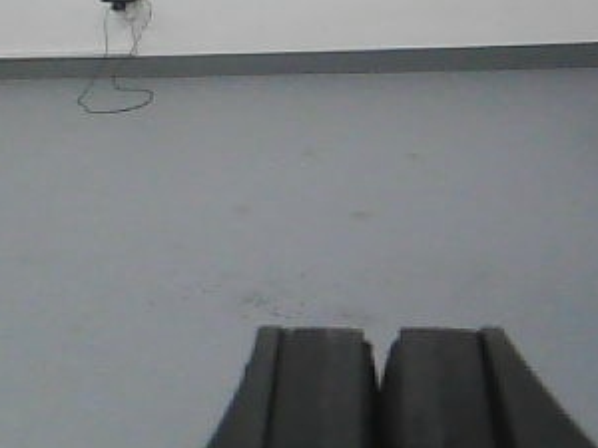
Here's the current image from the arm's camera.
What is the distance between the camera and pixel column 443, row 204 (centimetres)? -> 252.9 cm
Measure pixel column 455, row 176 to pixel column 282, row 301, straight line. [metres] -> 0.777 m
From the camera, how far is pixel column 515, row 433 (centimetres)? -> 11.1 cm
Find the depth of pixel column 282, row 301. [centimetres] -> 214.5 cm
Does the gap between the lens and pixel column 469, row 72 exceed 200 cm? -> yes
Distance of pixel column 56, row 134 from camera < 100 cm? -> no
